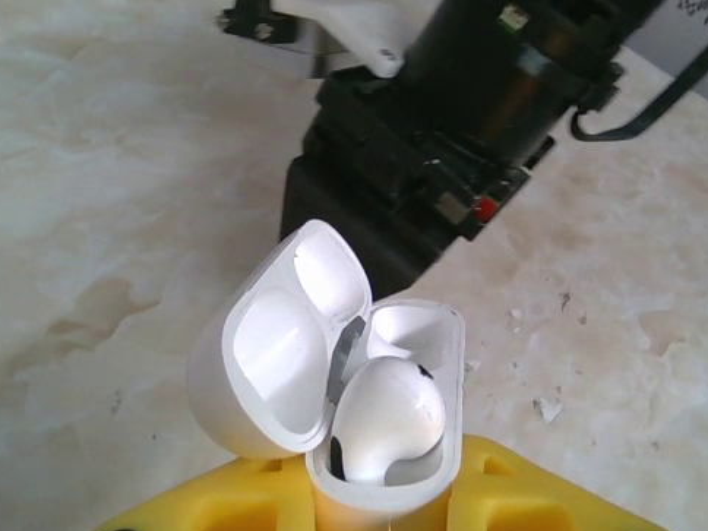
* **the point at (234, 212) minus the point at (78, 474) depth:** 9.8 centimetres
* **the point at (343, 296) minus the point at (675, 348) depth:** -22.3 centimetres
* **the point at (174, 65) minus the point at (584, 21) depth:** 21.5 centimetres
